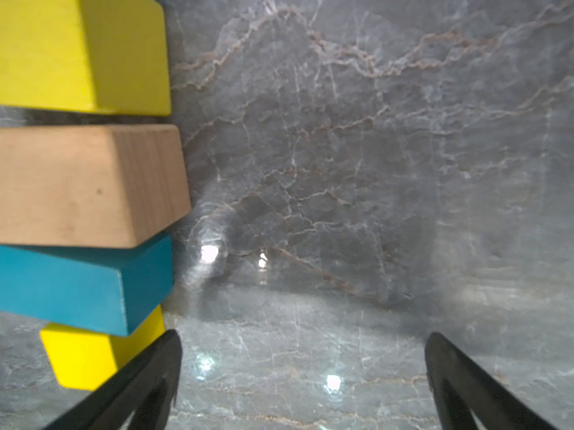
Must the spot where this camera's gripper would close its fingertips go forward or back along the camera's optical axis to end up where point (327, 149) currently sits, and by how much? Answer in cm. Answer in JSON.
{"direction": "back", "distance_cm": 1.7}

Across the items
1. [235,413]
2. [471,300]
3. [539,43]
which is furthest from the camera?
[235,413]

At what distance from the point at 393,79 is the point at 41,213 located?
103mm

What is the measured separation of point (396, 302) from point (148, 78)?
10.9cm

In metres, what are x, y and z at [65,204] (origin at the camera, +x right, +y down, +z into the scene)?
(-0.056, -0.003, 0.065)

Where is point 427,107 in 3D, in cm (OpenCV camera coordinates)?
(4.3, -3.1, 7.1)

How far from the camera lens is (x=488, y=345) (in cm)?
9.4

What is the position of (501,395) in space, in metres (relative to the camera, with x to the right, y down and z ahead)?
(0.059, 0.046, 0.064)

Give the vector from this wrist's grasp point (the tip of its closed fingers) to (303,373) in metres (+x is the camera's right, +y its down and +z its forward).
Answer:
(0.002, 0.019, 0.015)

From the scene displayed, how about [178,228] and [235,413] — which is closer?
[178,228]

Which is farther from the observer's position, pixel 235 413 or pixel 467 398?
pixel 235 413

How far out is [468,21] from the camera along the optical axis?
0.208 feet

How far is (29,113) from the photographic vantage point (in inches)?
3.53

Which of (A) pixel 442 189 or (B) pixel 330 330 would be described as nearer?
(A) pixel 442 189

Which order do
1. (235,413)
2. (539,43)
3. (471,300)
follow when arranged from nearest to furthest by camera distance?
(539,43)
(471,300)
(235,413)

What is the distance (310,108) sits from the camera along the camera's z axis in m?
0.076

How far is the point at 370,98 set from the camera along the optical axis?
2.87 inches

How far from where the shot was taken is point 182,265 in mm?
102

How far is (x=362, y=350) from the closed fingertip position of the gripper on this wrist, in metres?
0.028

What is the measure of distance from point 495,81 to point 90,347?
0.151 metres

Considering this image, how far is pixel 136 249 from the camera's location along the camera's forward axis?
3.24 inches

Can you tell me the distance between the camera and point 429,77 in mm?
69

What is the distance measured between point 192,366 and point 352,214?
10.2cm

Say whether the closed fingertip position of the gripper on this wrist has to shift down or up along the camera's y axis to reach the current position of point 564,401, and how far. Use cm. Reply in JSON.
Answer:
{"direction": "down", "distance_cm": 2.5}

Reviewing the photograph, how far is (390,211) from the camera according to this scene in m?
0.083

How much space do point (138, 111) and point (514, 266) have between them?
131 millimetres

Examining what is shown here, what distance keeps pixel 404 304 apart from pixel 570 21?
9.3cm
